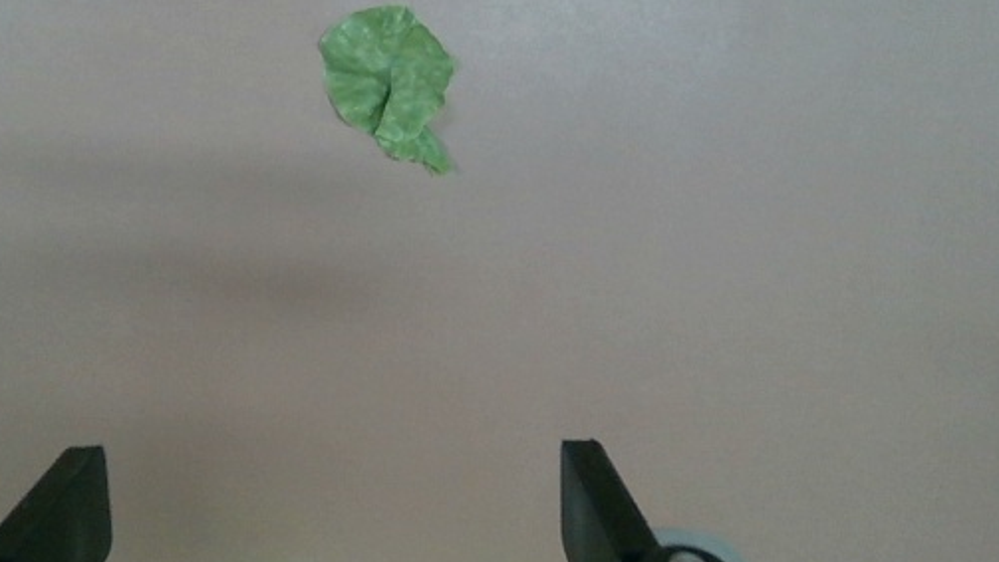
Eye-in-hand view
The depth at the leaf near (390, 70) is 63 cm.
The real width of the leaf near (390, 70) is roughly 9 cm.
